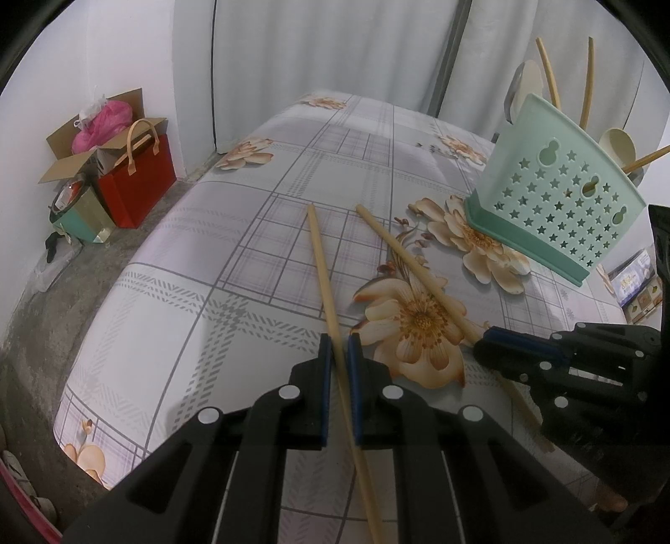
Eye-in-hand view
1. dist the spot at pixel (351, 317) to the spot at pixel (200, 146)?
A. 150.4 in
B. 84.3 in
C. 26.5 in
D. 47.2 in
D
2. For this photo, is the spot at pixel (371, 155) or the spot at pixel (200, 146) closer to the camera?
A. the spot at pixel (371, 155)
B. the spot at pixel (200, 146)
A
3. How far is the spot at pixel (371, 155) from the spot at pixel (227, 191)?
A. 3.9 in
B. 6.6 in
C. 11.1 in
B
4. If you stretched a string from the spot at pixel (463, 173) straight to the spot at pixel (294, 151), how long would it be?
A. 17.8 in
B. 8.7 in
C. 4.2 in
B
5. Depth estimate for the spot at pixel (227, 191), please.
A. 4.7 in
B. 7.6 in
C. 2.9 in
D. 1.8 in
B
6. i need the depth for the spot at pixel (239, 157)
A. 8.9 in
B. 14.9 in
A
